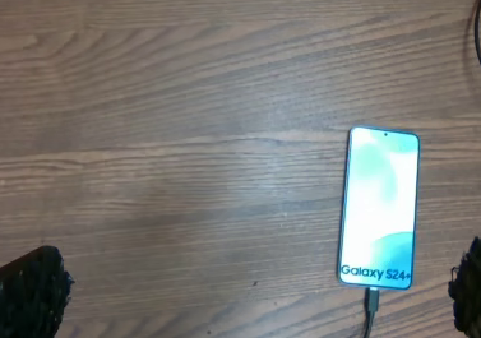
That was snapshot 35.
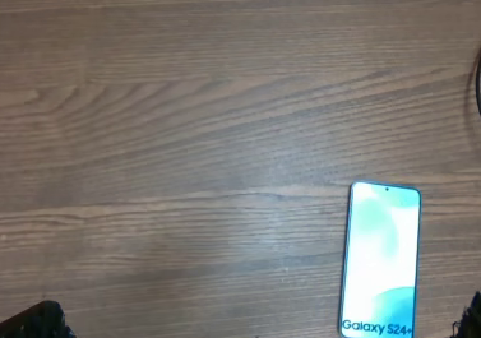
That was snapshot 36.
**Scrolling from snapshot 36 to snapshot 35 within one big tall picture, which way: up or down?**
down

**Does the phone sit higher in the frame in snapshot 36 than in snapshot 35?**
no

